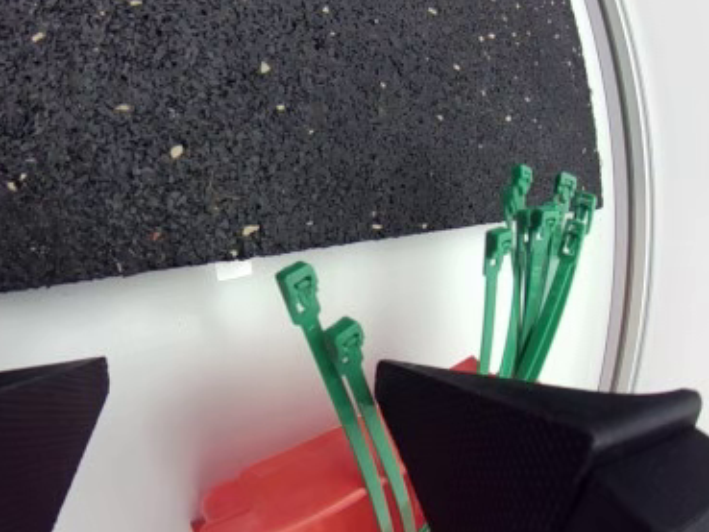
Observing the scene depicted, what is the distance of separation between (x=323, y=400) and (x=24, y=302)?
0.135 meters

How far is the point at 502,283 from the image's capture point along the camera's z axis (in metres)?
0.262

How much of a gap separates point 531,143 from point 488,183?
5.6 centimetres

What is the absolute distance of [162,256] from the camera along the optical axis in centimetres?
13.4

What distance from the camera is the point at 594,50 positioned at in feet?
1.158

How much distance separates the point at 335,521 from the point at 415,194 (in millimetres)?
172

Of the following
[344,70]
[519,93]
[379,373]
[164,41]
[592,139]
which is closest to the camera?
[379,373]

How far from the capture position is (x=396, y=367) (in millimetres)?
96

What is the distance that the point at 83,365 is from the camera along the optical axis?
0.076 meters

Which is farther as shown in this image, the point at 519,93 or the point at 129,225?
the point at 519,93

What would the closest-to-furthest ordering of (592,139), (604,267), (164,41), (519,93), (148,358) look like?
(164,41) → (148,358) → (519,93) → (592,139) → (604,267)

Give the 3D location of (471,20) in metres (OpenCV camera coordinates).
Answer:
(0.074, -0.135, 0.214)

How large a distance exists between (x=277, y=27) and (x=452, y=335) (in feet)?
0.588

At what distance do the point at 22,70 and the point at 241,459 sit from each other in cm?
17.7

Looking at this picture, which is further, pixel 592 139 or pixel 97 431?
pixel 592 139

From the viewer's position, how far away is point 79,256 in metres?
0.118

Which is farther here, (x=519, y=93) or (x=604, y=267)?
(x=604, y=267)

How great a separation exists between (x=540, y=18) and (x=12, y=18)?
317mm

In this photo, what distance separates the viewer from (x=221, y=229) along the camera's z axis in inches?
5.72

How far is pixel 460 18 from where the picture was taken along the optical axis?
208mm

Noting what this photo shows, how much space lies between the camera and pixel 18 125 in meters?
0.100

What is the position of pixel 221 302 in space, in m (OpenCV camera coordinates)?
(-0.050, 0.014, 0.161)

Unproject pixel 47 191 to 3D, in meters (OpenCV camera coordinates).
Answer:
(-0.093, -0.024, 0.109)
